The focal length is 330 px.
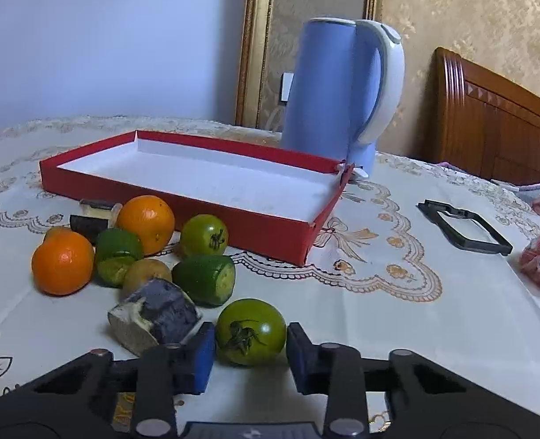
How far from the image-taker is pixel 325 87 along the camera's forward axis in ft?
1.39

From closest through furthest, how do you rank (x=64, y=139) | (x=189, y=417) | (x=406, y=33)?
(x=189, y=417)
(x=64, y=139)
(x=406, y=33)

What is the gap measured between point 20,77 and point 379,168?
4.229 feet

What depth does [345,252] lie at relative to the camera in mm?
273

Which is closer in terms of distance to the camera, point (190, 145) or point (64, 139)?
point (190, 145)

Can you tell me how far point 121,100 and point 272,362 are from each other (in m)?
1.12

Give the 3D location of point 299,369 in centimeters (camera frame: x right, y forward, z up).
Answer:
(1.0, 9.8, -4.8)

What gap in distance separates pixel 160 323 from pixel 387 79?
1.204 ft

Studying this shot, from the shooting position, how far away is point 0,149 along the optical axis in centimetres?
50.1

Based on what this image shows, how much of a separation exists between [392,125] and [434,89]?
22.0 centimetres

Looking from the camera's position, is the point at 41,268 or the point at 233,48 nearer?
the point at 41,268

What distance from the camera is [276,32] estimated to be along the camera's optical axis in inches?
34.91

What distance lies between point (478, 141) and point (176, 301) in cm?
116.9

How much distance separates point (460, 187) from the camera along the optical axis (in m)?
0.55

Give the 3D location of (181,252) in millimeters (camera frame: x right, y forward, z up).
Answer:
(-66, 242, -24)

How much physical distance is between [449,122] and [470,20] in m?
0.46

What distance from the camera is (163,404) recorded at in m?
0.06

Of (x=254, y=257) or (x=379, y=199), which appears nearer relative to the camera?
(x=254, y=257)

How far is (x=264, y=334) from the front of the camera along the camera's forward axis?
0.416 ft

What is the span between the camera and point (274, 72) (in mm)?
935

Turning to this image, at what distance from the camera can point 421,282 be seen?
246mm

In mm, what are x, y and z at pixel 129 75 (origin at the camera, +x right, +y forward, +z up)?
(-472, 987, 508)

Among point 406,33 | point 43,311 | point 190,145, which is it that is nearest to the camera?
point 43,311
